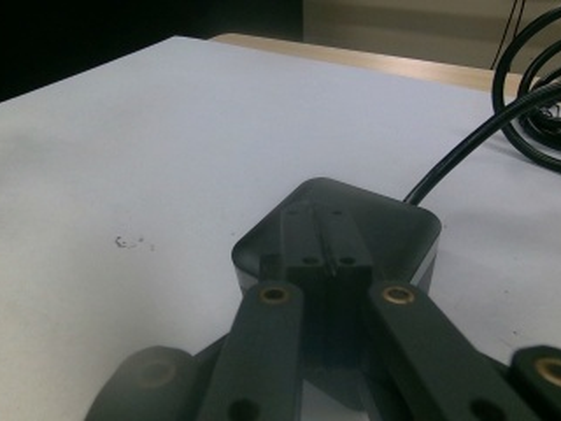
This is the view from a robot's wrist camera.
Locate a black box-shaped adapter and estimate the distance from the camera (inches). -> (398, 228), 5.2 inches
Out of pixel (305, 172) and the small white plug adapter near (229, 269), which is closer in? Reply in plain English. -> I can't find the small white plug adapter in this picture.
